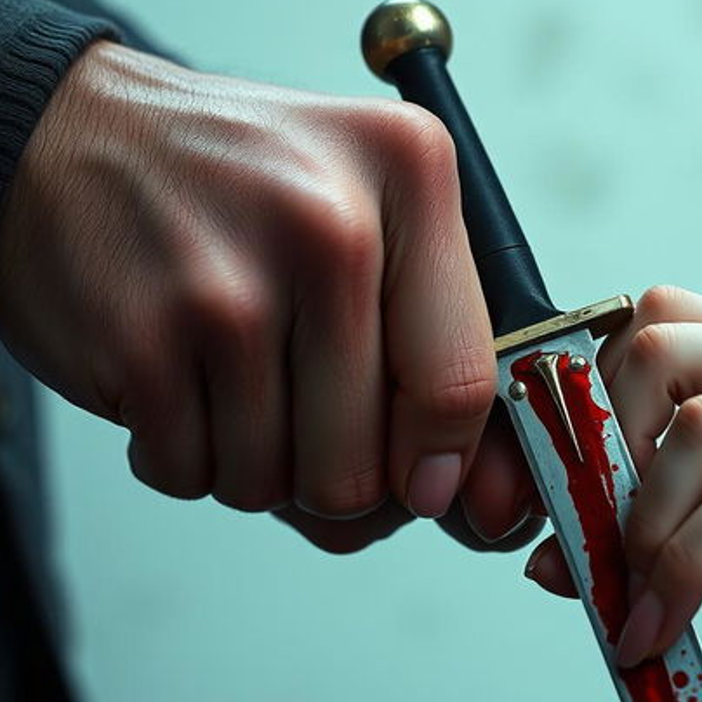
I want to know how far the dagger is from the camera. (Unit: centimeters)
45.0cm
